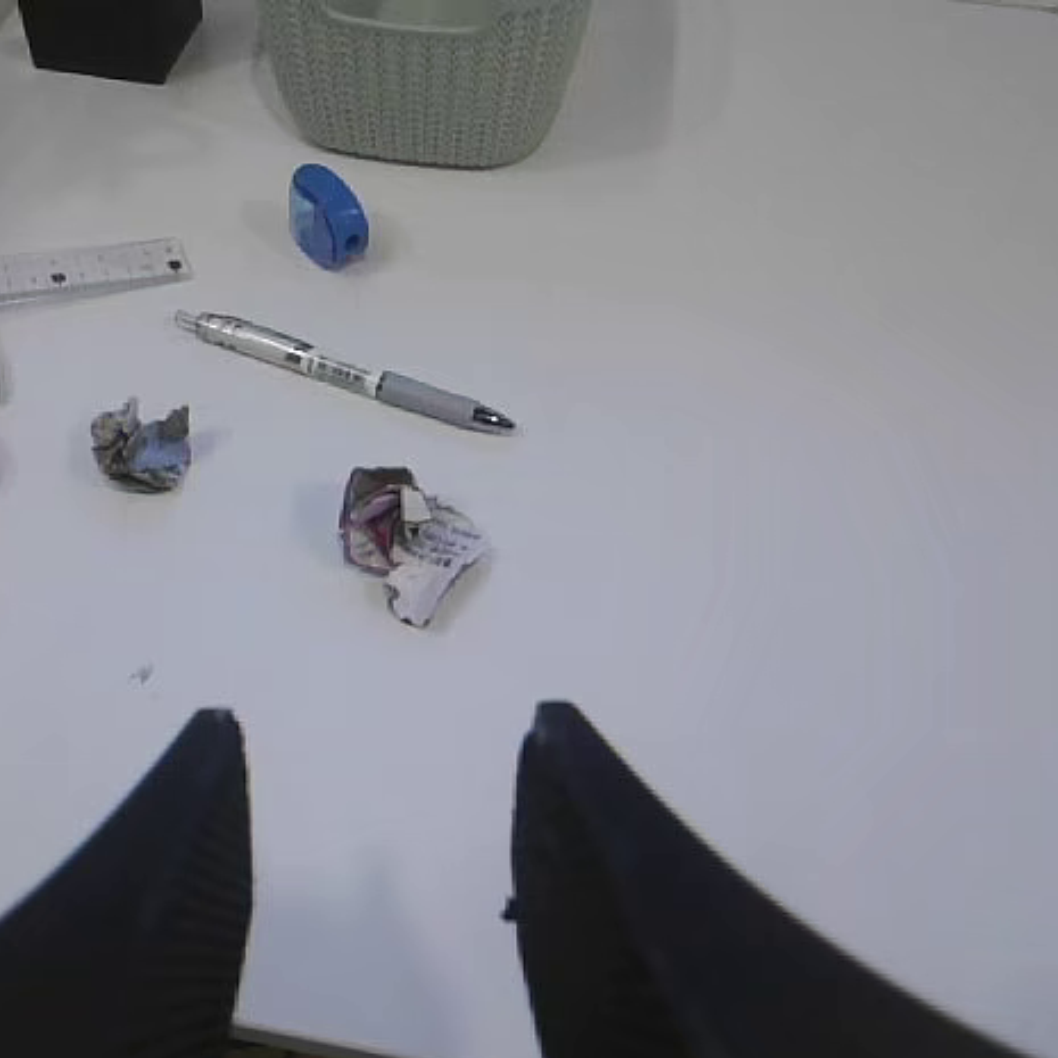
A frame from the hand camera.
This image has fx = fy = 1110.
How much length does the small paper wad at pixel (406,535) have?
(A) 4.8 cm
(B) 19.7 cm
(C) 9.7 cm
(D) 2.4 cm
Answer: (A) 4.8 cm
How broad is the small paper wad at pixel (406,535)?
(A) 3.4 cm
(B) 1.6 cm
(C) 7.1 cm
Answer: (A) 3.4 cm
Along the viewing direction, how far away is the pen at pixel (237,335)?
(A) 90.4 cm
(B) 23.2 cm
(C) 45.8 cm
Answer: (C) 45.8 cm
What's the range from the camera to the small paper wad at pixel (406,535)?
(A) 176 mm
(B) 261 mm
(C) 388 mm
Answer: (C) 388 mm
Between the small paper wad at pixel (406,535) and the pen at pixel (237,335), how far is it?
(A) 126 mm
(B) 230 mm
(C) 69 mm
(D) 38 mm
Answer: (A) 126 mm
